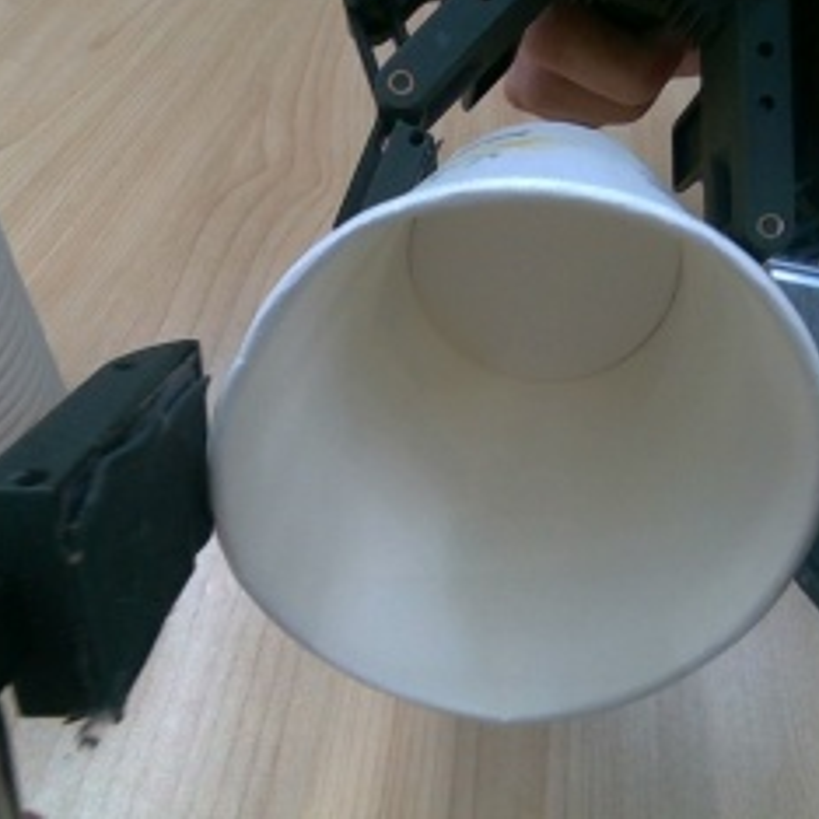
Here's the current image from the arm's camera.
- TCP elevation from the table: 11.5 cm
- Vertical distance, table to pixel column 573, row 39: 12.0 cm
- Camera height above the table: 20.2 cm
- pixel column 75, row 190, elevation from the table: 0.0 cm
